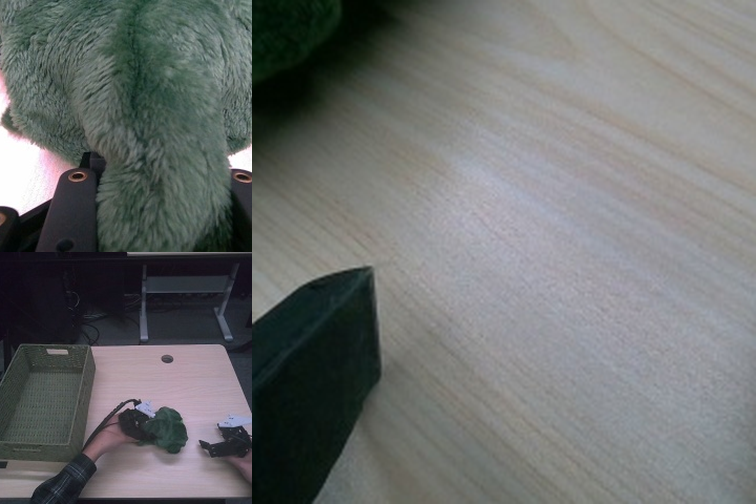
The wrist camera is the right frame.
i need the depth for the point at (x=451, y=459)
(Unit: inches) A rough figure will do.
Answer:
4 in
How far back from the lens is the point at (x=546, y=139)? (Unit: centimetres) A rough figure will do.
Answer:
13 cm
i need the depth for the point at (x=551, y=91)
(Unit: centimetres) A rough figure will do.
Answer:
14 cm
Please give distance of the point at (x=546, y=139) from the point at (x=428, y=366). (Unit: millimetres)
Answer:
63 mm
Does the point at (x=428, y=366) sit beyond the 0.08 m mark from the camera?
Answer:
yes
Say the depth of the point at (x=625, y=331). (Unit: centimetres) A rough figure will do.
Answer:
10 cm
